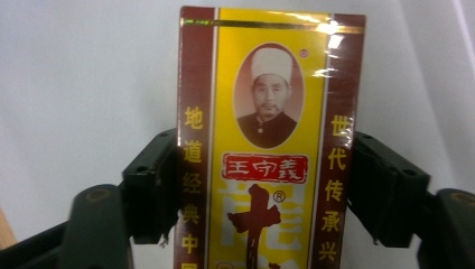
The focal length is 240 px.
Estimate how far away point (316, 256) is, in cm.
8.2
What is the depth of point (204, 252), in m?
0.083
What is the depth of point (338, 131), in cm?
7.6
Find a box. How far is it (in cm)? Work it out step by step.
Location: (271, 62)
Edges: (179, 137), (351, 143)
Size in pixels = √((351 − 179)² + (143 − 137)²) = 172 px
Physical size ≈ 5.1 cm
Distance = focal length × physical size ÷ size in pixels = 240 × 5.1 ÷ 172 = 7.1 cm
